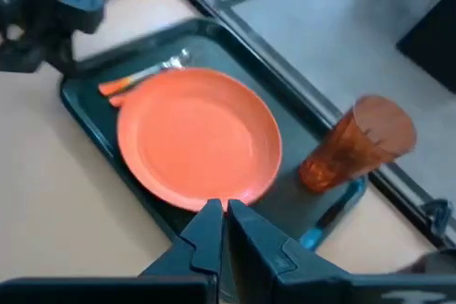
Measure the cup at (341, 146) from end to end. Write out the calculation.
Physical span ≈ 17.3 cm
Opposite edges: (299, 168), (406, 114)
Span in the image = √((406 - 299)² + (168 - 114)²) = 120 px
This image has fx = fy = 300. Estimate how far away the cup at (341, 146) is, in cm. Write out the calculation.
Distance = focal length · physical span / span in the image = 300 · 17.3 / 120 = 43.2 cm
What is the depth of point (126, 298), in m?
0.034
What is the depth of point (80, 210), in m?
0.410
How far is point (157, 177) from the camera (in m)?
0.437
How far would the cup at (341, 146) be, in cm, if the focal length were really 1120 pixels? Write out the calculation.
Distance = focal length · physical span / span in the image = 1120 · 17.3 / 120 = 161.5 cm
